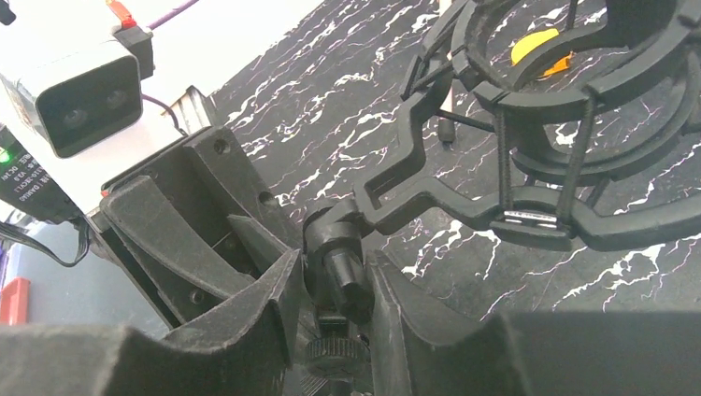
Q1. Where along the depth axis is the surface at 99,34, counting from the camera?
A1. 15.6 cm

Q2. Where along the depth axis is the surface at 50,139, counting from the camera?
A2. 15.3 cm

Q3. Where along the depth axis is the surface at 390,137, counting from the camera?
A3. 53.1 cm

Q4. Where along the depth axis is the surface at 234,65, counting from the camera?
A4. 82.6 cm

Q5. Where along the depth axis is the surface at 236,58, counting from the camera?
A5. 83.3 cm

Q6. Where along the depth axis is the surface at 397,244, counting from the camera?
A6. 44.2 cm

